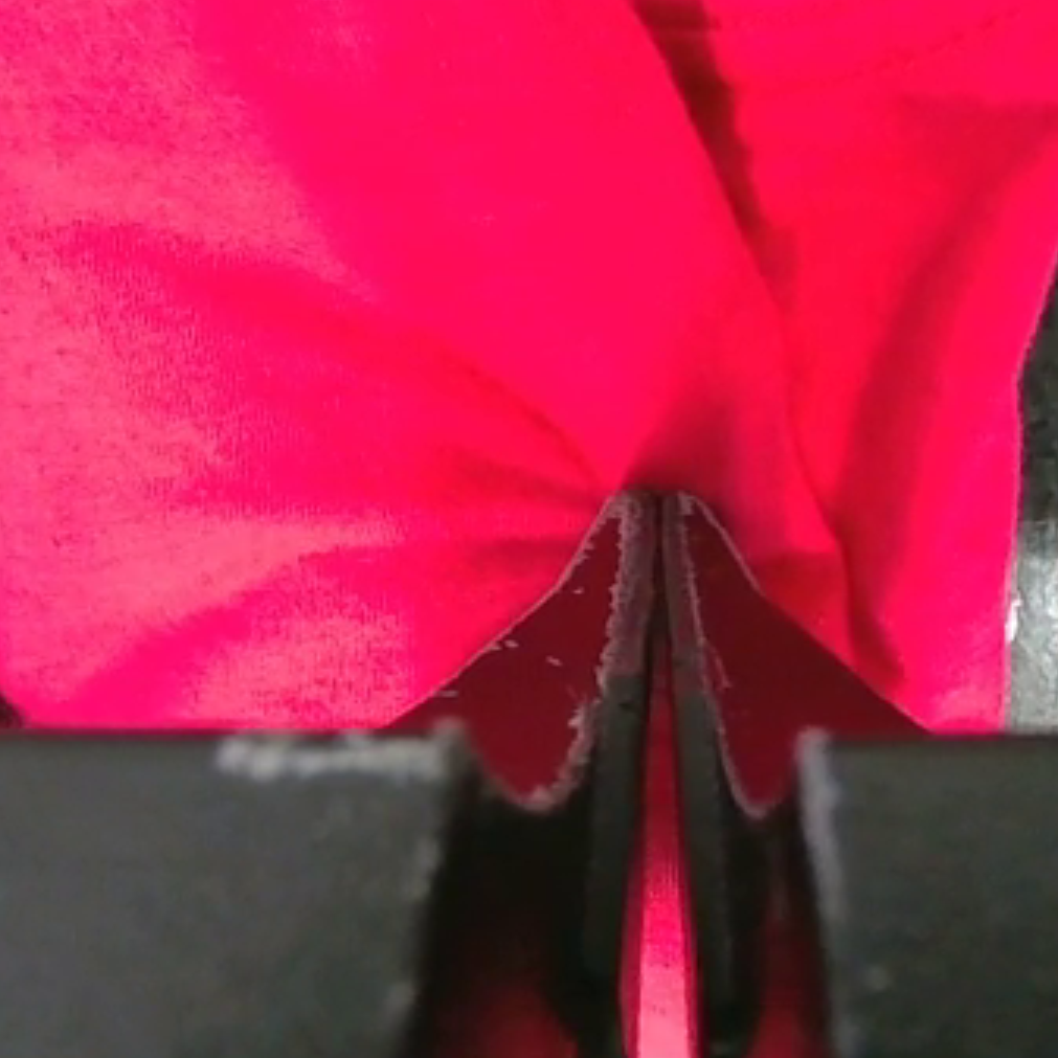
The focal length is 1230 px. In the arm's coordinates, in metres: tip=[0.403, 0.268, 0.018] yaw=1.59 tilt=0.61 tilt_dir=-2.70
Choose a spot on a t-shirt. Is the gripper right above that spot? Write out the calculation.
T-shirt: pixel (127, 164)
Where the gripper would land: (672, 502)
Error right in the picture ~ -0.052 m
Error up in the picture ~ 0.045 m
Picture right, in the arm's axes = (cos(yaw), sin(yaw)) = (cos(1.59), sin(1.59)) = (-0.019, 1.000)
Picture up, in the arm's axes = (-sin(yaw), cos(yaw)) = (-1.000, -0.019)
Move = error right * picture right + error up * picture up = -0.052 * (-0.019, 1.000) + 0.045 * (-1.000, -0.019) = (-0.044, -0.053) m
Target = tip + move = (0.403, 0.268) + (-0.044, -0.053) = (0.359, 0.215) m
Length of the move = sqrt((-0.044)**2 + (-0.053)**2) = 0.069 m
Lined up (within 0.02 m)? 0.069 >= 0.02, so no
